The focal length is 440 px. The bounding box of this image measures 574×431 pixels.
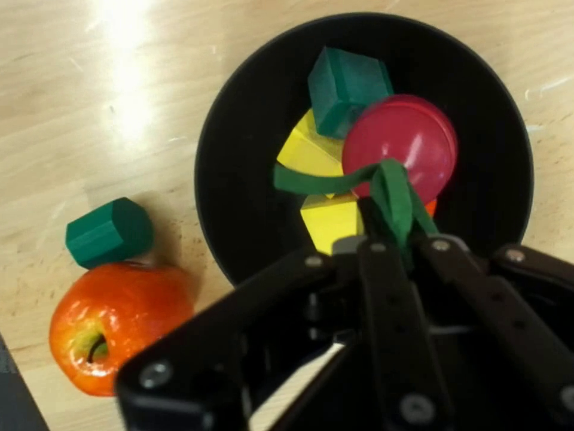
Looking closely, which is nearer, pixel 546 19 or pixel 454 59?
pixel 454 59

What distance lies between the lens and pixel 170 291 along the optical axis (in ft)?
0.976

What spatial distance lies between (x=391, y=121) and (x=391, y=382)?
0.160m

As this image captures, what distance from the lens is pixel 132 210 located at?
12.33 inches

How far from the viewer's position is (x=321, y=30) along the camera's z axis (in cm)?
21.9

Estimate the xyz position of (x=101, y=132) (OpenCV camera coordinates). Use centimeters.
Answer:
(-13.6, -6.2, 34.0)

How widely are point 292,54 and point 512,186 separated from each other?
13.5cm

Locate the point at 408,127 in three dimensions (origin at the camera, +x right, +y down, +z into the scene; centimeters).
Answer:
(5.8, -4.2, 20.6)

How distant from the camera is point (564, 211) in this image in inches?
10.71

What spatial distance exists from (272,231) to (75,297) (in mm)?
130

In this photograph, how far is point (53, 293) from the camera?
374mm

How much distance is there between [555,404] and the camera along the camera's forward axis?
0.064m

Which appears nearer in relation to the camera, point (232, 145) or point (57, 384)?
point (232, 145)

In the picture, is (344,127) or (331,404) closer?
(331,404)

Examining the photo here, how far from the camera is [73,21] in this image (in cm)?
33.1

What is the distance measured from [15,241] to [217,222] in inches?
8.51

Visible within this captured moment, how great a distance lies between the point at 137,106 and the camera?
32.9 centimetres
